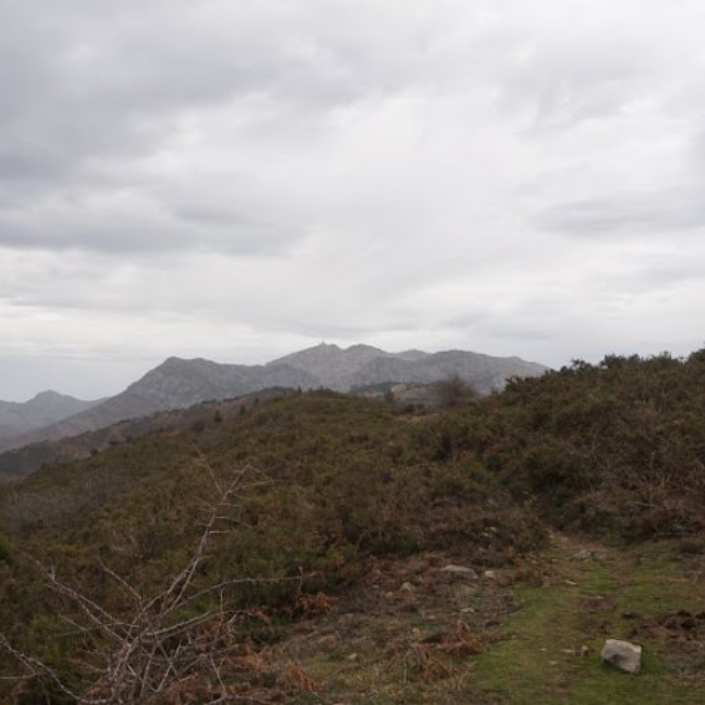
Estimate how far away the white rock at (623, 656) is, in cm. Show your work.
Edges: (601, 649), (641, 662)
Real size ≈ 35.0 cm
Size in the image = √((641 − 601)² + (662 − 649)²) = 42 px
Focal length ≈ 620 px
Distance = focal length × real size ÷ size in the image = 620 × 35.0 ÷ 42 = 516.7 cm
